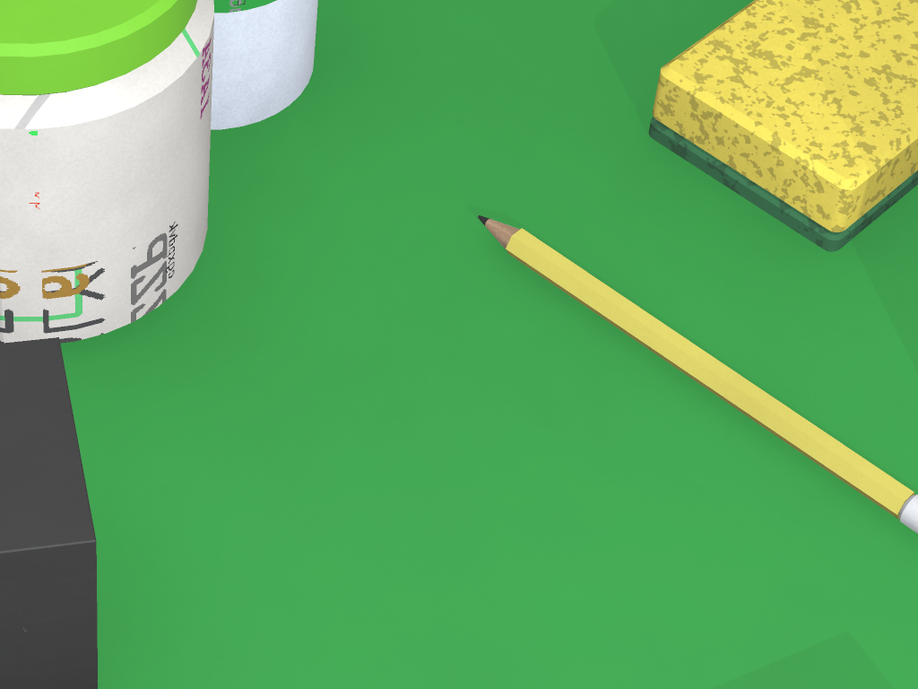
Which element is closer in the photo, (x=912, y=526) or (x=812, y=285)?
(x=912, y=526)

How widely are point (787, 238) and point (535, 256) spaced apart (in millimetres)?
70

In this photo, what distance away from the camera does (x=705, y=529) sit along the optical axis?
2.102ft

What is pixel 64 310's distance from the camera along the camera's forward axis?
2.122ft

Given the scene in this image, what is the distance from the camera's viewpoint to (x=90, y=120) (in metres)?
0.61

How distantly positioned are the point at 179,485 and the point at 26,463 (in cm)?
7.8

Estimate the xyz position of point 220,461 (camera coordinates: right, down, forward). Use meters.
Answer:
(-0.056, 0.028, 0.642)

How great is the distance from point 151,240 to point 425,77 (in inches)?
4.88

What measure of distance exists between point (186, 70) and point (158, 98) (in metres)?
0.01

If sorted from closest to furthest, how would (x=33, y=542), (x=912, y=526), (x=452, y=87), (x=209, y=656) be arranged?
(x=33, y=542) < (x=209, y=656) < (x=912, y=526) < (x=452, y=87)

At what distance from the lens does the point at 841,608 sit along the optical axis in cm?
62.8

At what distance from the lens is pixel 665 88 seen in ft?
2.35

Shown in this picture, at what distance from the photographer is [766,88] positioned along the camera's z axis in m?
0.71

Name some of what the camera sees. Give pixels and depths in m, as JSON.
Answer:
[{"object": "pencil", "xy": [709, 372], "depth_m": 0.666}]

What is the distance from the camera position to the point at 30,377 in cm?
57.8

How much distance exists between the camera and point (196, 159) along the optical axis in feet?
2.13

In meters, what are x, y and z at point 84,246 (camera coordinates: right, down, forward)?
(-0.087, -0.023, 0.634)
